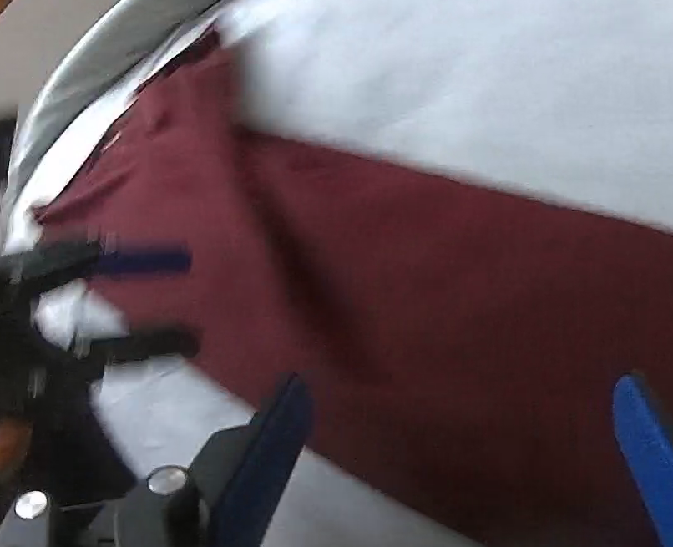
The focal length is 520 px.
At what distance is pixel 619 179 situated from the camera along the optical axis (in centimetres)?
24.9

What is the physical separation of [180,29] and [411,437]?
85.4cm

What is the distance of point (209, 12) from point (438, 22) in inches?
22.54

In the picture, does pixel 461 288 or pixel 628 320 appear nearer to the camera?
pixel 628 320

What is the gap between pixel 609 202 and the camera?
0.808 ft

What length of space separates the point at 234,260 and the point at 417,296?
0.17 meters

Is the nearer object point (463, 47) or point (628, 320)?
point (628, 320)

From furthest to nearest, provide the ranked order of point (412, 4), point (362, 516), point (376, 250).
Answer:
point (412, 4)
point (376, 250)
point (362, 516)

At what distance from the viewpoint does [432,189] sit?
0.32 m

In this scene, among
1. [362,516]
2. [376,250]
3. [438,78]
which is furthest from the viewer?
[438,78]

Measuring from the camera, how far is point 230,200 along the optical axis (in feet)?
1.42

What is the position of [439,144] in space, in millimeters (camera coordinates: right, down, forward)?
(70, -90, 348)

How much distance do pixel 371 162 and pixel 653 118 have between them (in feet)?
0.65

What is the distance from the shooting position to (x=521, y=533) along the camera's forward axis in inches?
7.87

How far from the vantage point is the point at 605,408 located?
0.20m

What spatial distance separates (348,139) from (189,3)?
616 mm

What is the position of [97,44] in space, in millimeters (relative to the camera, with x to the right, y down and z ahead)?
(-472, -405, 823)

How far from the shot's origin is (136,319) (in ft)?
1.52

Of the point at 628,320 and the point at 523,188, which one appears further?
the point at 523,188

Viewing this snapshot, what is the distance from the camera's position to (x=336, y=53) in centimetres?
50.2

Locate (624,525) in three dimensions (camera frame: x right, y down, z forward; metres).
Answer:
(0.114, 0.110, 0.173)

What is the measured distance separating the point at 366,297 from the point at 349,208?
0.07 meters

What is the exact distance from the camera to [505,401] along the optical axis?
22.8 cm
